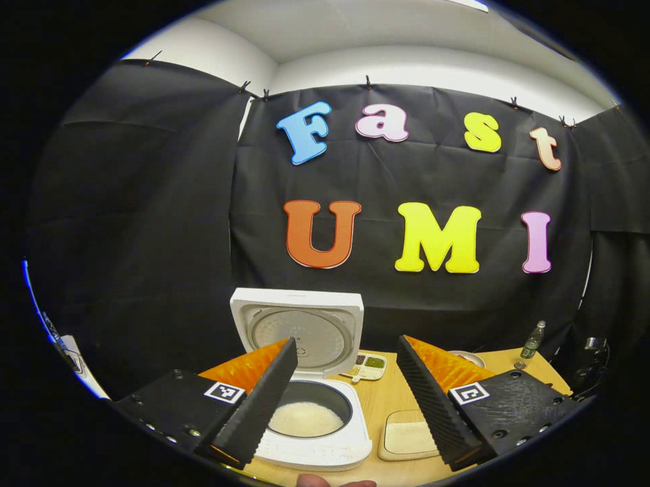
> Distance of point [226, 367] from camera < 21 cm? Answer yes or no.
yes
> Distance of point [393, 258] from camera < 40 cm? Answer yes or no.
no
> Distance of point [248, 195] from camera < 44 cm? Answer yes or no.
no
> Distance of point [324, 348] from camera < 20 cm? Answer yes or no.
no
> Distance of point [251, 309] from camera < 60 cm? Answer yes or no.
yes
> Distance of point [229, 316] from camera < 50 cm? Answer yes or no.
no
